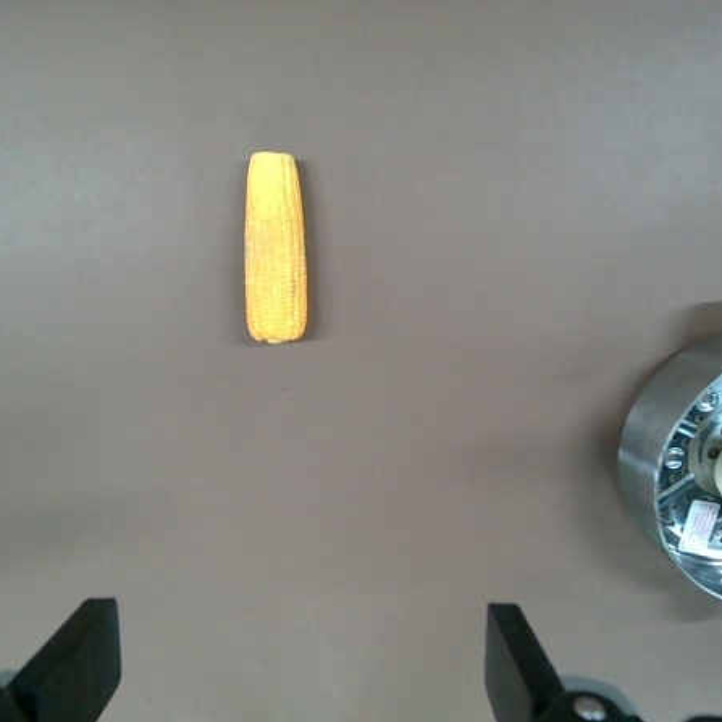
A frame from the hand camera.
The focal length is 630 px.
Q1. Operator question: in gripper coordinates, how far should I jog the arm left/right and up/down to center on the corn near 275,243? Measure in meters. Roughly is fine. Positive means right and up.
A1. (-0.05, 0.14)

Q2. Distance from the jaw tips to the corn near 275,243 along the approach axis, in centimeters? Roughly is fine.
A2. 37

